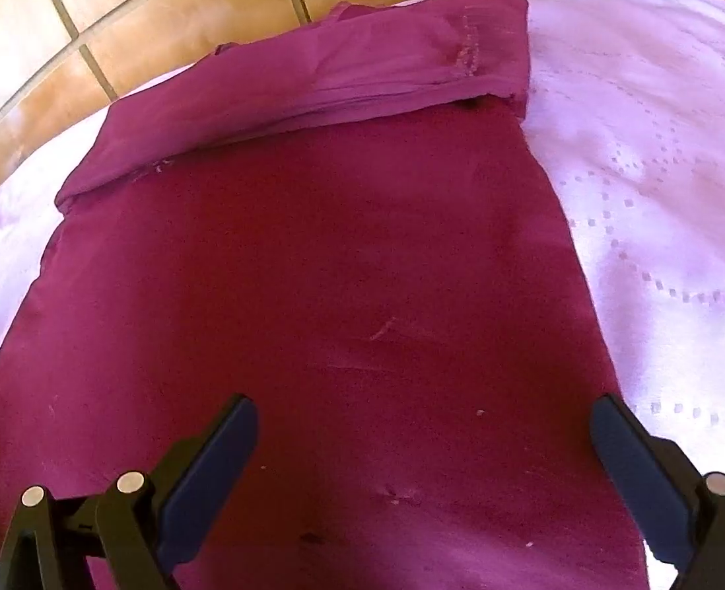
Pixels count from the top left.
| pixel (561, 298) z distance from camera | 12.9 centimetres |
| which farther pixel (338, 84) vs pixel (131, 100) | pixel (131, 100) |
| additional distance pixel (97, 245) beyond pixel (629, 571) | 16.3 centimetres |
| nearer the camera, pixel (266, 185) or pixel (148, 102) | pixel (266, 185) |
